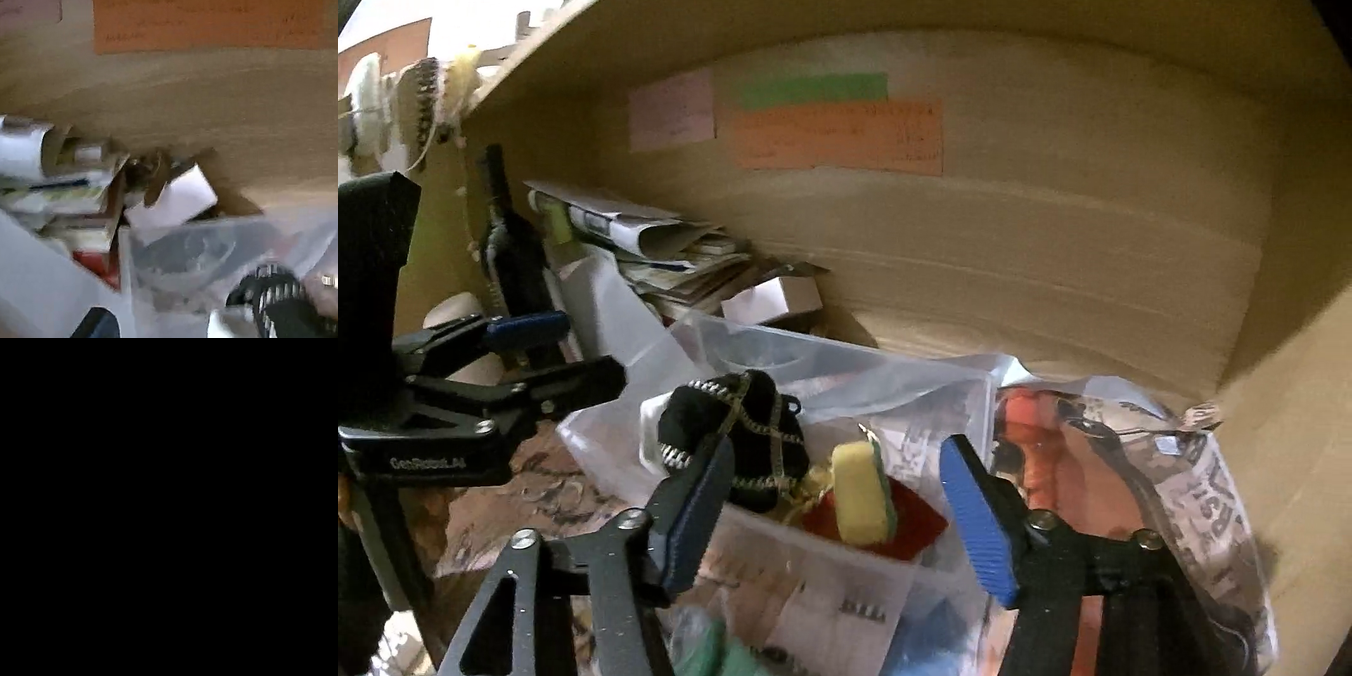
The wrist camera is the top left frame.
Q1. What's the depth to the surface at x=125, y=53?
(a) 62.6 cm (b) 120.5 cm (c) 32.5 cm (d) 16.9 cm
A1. c

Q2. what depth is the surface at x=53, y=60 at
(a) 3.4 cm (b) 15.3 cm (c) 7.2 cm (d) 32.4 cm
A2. d

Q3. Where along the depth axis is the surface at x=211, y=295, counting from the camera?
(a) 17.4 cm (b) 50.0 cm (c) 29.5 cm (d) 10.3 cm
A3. c

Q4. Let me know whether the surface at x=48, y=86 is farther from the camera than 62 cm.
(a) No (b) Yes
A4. a

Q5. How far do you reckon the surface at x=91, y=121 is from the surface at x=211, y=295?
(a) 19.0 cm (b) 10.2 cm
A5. a

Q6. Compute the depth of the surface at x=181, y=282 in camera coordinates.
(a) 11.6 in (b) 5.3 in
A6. a

